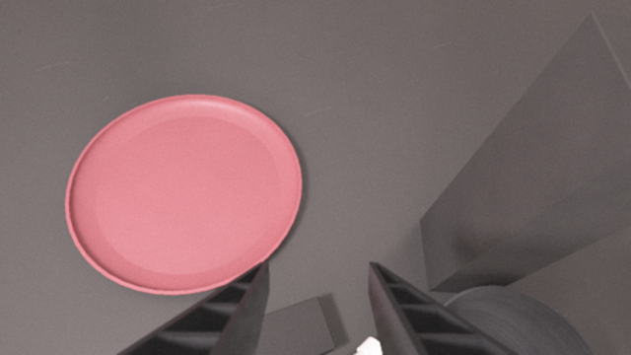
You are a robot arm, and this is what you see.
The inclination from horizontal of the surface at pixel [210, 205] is 0°.
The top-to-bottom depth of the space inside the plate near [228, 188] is 1.3 cm.
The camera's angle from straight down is 31°.
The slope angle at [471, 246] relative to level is 90°.
